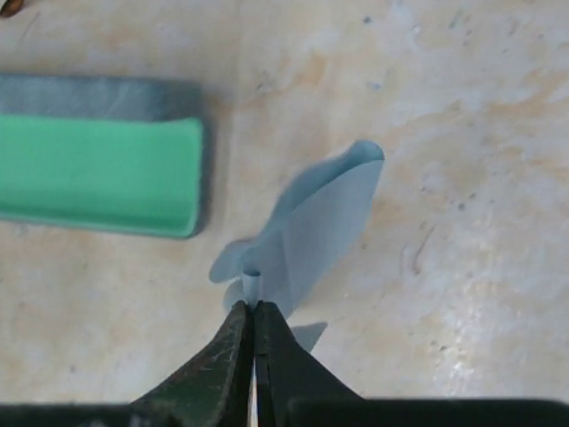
Looking at this photo, what's the depth of the bench seen at (525, 125)? Roughly is fine. Write numbers in words.
=> Twenty-six centimetres.
If you measured straight from the surface at (516, 216) to the surface at (315, 189) with a ruler, what would you get? Roughly is fine. Write numbers in words.
=> Ten centimetres.
Tell me whether the surface at (41, 78) is closer to the camera than the surface at (423, 108). Write 1 for yes and 0 for no.
=> 1
the surface at (516, 216) further than 52 centimetres from cam
Write 1 for yes and 0 for no.
=> 0
Tell me how far into the scene the surface at (13, 28) sits, measured from the camera. Roughly is fine. Write numbers in words.
=> Twenty-nine centimetres.
Depth estimate for the surface at (159, 372), please. Roughly is fine. Write numbers in words.
=> Twenty-nine centimetres.
Tell me how far it is between the surface at (142, 379) and the bench seen at (525, 125). Roughly is fine. Write numbers in words.
=> Twenty-five centimetres.
If you measured straight from the surface at (423, 108) to the surface at (159, 372) with a ruler, what would you get? Roughly is fine. Write numbers in words.
=> Twenty-one centimetres.
